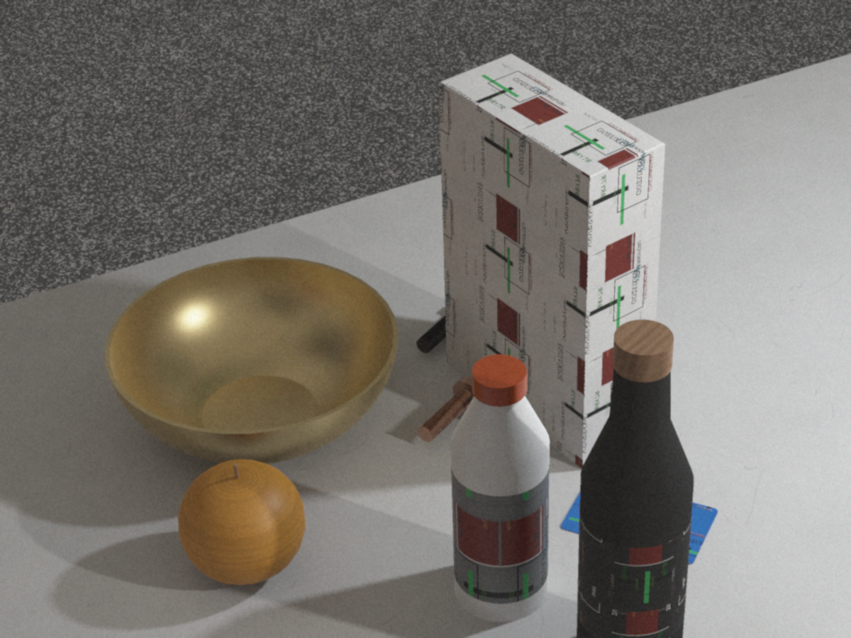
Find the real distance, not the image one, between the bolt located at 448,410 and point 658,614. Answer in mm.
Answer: roughly 266 mm
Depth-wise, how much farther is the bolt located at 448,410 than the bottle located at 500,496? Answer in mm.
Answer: roughly 192 mm
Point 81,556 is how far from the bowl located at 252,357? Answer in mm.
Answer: roughly 208 mm
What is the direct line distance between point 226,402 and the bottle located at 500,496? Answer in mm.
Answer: roughly 289 mm
